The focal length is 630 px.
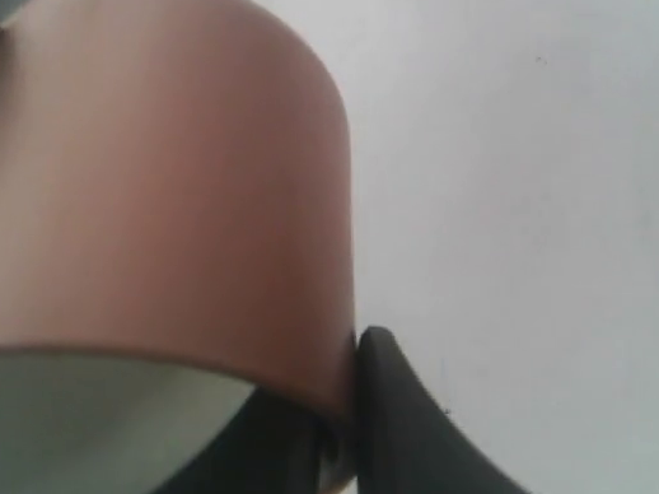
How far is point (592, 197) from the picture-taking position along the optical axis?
0.315 meters

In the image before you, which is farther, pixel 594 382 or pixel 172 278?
pixel 594 382

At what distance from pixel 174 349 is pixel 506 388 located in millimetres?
262

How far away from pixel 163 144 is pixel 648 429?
0.305 m

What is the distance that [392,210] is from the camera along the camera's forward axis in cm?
31.2

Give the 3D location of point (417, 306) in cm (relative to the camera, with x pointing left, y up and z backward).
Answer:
(-4.4, -2.9, -31.2)

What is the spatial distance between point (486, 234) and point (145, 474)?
8.44 inches

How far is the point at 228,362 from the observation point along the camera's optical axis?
0.272 ft

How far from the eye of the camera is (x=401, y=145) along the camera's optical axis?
31.2 cm

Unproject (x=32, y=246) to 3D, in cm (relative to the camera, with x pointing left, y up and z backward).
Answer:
(3.9, 0.0, -8.4)

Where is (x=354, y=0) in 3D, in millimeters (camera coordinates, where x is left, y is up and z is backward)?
(-13, 124, -314)

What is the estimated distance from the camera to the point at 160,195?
0.089 meters

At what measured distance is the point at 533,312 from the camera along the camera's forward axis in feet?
1.026

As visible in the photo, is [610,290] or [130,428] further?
[610,290]

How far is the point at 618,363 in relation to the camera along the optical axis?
1.029 ft

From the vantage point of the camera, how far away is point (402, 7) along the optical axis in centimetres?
31.4

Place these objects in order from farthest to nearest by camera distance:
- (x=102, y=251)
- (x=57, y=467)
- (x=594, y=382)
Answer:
(x=594, y=382) → (x=57, y=467) → (x=102, y=251)

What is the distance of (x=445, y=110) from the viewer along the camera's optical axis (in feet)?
1.029

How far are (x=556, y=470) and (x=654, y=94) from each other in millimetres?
196

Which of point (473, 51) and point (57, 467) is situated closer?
point (57, 467)

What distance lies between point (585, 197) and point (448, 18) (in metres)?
0.115

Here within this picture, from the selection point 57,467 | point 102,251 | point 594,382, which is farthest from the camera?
point 594,382

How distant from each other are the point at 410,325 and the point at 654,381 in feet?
0.411
